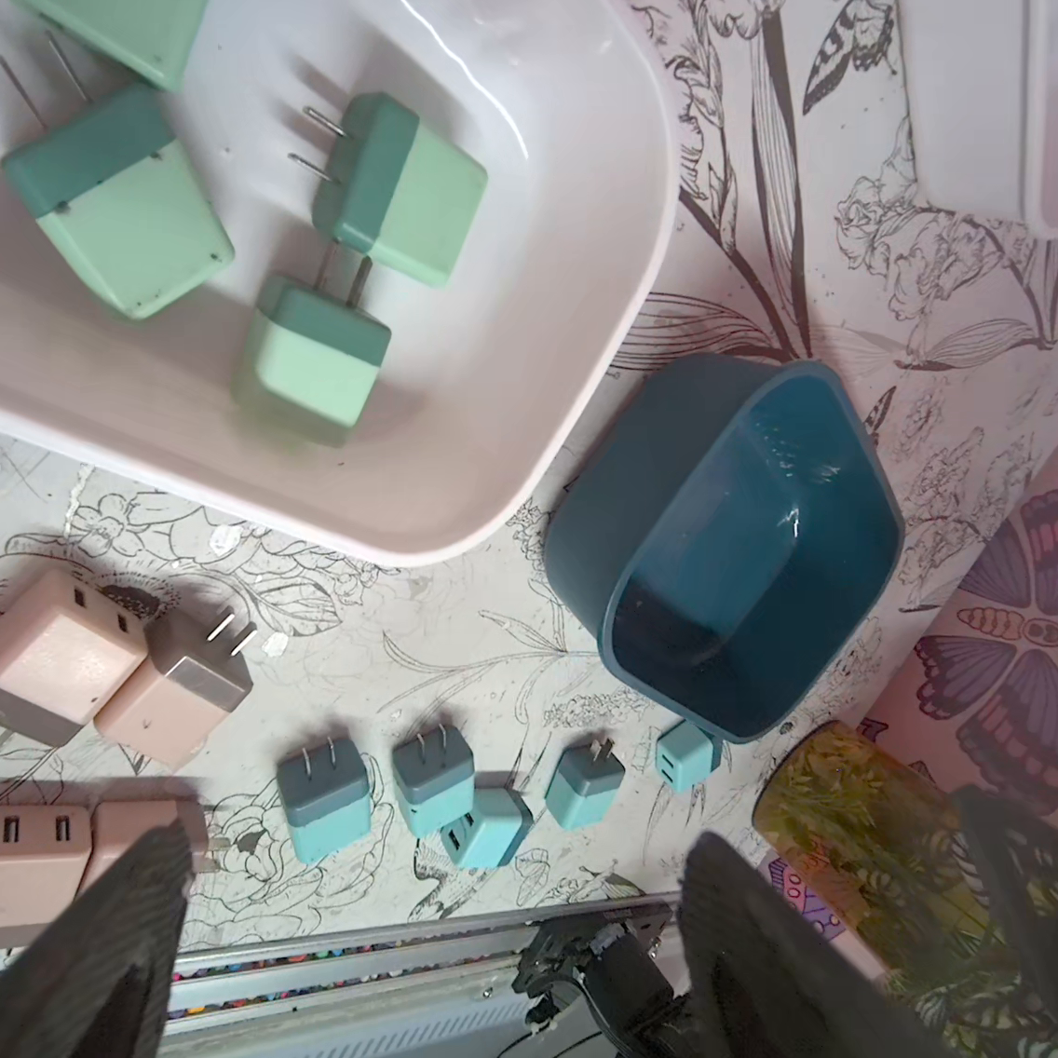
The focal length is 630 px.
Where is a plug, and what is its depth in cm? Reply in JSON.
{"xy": [184, 688], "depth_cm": 23.6}
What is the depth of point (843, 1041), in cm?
6.7
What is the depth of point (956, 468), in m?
0.550
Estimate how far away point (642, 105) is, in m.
0.189
